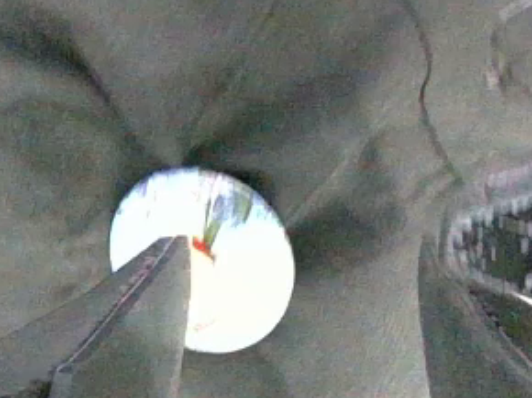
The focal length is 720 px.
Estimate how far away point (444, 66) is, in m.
0.167
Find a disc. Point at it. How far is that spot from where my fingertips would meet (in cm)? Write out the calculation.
Where the fingertips would meet: pixel (300, 255), depth ≈ 14.9 cm
Disc: pixel (243, 261), depth ≈ 16.5 cm
Forward = object depth - fingertip depth = 16.5 - 14.9 = 1.6 cm
Right of the fingertips ≈ -1.3 cm
Down from the fingertips ≈ 0.4 cm
Distance = √(forward² + right² + down²) = √(1.6² + (-1.3)² + 0.4²) = 2.1 cm
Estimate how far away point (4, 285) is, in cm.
15.6
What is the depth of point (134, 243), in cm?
16.0
